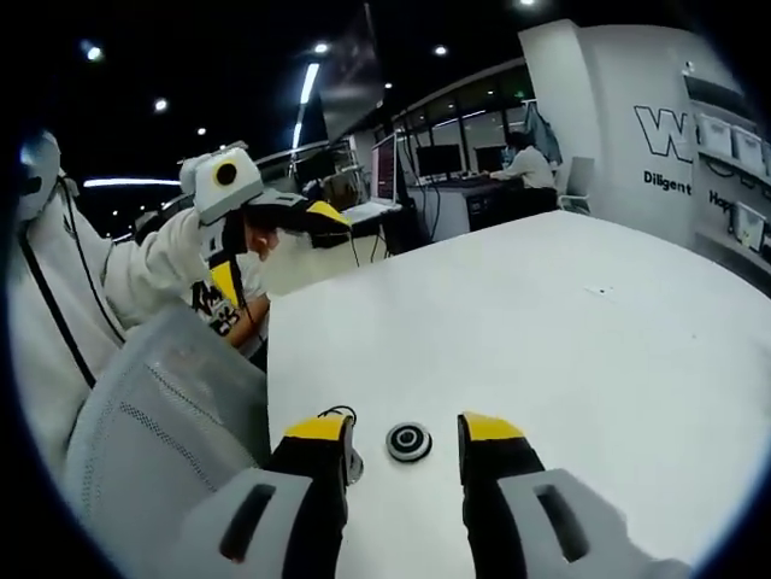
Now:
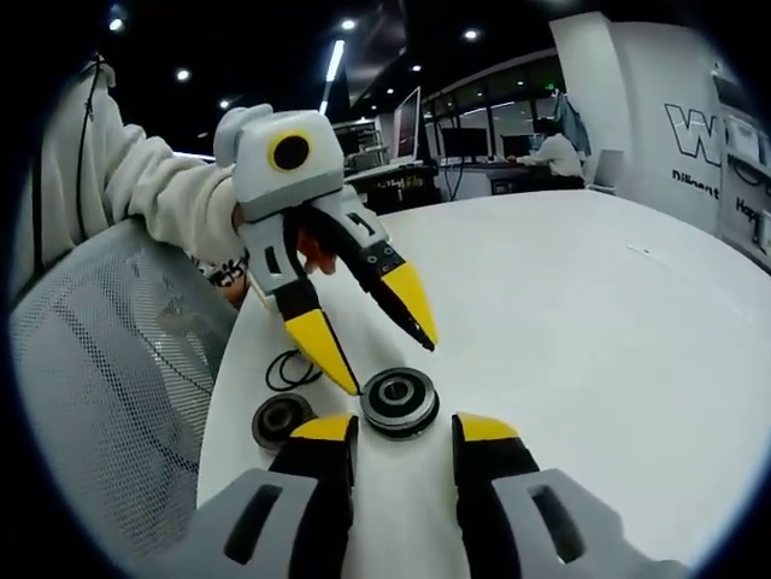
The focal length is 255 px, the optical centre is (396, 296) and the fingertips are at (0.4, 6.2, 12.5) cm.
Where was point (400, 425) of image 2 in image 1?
[410, 456]
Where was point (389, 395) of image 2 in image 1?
[403, 439]
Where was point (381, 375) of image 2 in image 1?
[396, 428]
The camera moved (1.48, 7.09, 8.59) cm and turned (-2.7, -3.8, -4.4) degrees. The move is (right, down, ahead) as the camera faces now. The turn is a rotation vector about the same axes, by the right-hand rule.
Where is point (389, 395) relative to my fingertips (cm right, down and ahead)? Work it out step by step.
In image 1: (403, 439)
Lens distortion: too large to triangulate
Depth ≈ 13.1 cm
Right of the camera ≈ -0.4 cm
Down from the camera ≈ 5.3 cm
Offset = (right, down, depth) - fingertips = (-0.4, 5.3, 13.1) - (0.4, 6.2, 12.5) = (-0.8, -0.9, 0.6) cm
Is that point where the fingertips would close? maybe
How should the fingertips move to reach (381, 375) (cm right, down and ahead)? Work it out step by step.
In image 1: (396, 428)
Lens distortion: too large to triangulate
Depth ≈ 14.4 cm
Right of the camera = (x - centre x) × depth / focal length = (381 - 396) × 14.4 / 255 = -0.8 cm
Down from the camera = (y - centre y) × depth / focal length = (375 - 296) × 14.4 / 255 = 4.5 cm
Offset = (right, down, depth) - fingertips = (-0.8, 4.5, 14.4) - (0.4, 6.2, 12.5) = (-1.2, -1.7, 1.9) cm
Is that point where the fingertips would close? no
